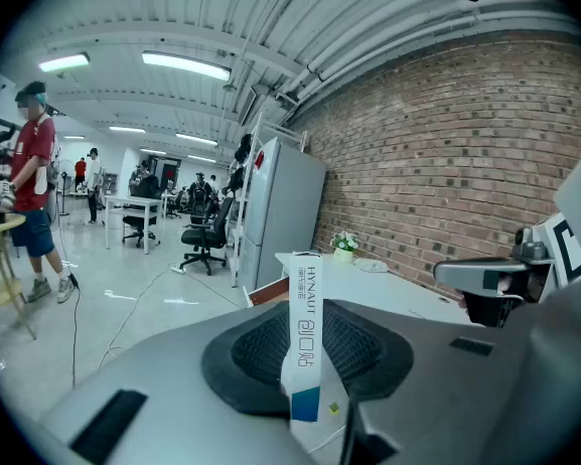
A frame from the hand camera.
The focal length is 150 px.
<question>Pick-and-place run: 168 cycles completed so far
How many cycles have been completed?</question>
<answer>168 cycles.</answer>
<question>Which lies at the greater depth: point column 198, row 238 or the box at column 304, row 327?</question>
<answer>point column 198, row 238</answer>
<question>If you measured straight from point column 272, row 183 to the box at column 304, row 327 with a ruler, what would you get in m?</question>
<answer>1.12</answer>
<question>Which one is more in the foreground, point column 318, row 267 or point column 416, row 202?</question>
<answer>point column 318, row 267</answer>
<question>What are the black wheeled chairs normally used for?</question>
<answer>Sitting at a desk.</answer>
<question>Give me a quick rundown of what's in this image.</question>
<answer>A gripper view of an open-plan workspace with a narrow white HYNAUT package up front, a white table with a potted plant, a tall fridge-like cabinet, office chairs and several people in the background.</answer>
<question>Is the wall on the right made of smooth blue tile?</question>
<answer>No, it's brown brick.</answer>
